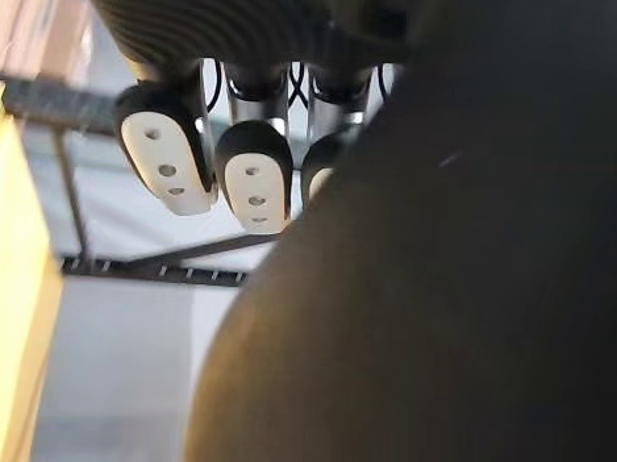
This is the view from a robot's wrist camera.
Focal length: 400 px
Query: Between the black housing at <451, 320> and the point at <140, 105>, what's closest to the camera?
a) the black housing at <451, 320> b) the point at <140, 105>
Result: a
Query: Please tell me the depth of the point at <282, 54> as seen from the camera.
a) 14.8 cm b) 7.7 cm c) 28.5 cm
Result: b
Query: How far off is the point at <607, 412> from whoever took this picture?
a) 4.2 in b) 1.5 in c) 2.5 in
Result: b
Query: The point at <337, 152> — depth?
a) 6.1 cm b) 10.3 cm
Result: b
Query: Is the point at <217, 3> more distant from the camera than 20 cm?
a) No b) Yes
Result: a
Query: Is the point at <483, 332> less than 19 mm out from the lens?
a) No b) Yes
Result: a
